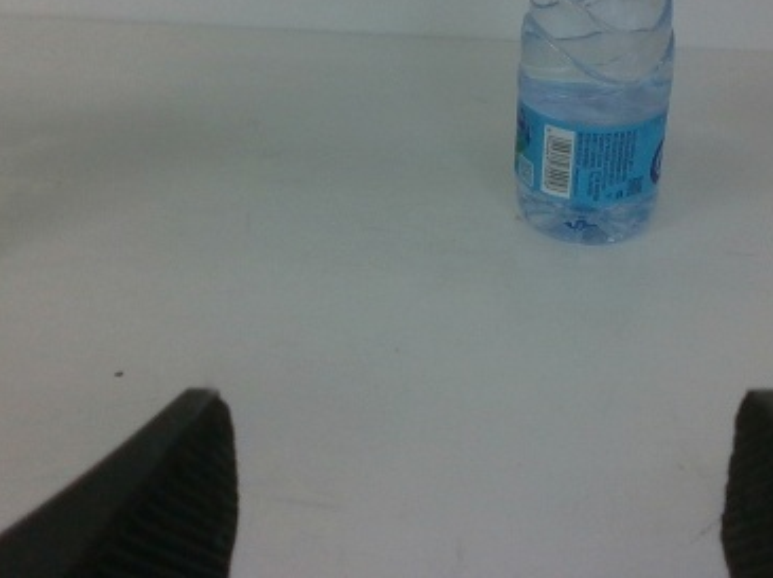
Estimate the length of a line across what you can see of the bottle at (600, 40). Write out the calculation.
Physical size ≈ 6.1 cm
Edges: (521, 37), (673, 44)
Size in pixels = √((673 - 521)² + (44 - 37)²) = 152 px
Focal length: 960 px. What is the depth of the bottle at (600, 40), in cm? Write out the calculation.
Depth = focal length × physical size / size in pixels = 960 × 6.1 / 152 = 38.5 cm
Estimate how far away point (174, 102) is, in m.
0.559
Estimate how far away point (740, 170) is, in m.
0.486
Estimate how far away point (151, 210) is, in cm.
45.4
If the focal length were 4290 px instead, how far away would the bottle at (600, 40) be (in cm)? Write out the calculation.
Depth = focal length × physical size / size in pixels = 4290 × 6.1 / 152 = 172.2 cm
